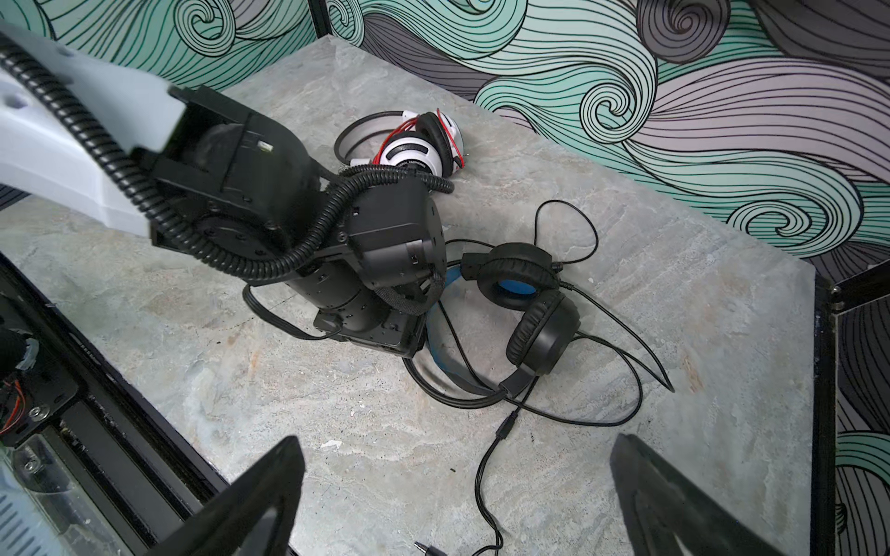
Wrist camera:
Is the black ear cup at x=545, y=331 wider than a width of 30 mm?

Yes.

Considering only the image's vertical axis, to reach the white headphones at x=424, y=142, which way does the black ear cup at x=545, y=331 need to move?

up

